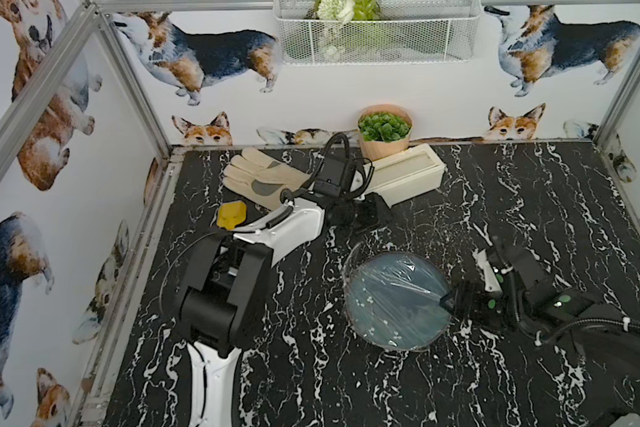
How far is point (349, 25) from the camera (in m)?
0.86
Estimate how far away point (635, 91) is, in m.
1.12
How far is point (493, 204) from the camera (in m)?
1.12
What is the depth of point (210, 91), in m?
1.13
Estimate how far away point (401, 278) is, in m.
0.97
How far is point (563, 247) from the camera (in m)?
1.04
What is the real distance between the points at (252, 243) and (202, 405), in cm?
23.0
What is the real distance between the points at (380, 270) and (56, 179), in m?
0.63
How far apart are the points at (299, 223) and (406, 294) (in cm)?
37.0
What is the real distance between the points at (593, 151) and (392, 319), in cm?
74.9
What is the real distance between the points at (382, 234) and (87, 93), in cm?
68.5
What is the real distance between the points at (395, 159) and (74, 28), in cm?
70.3
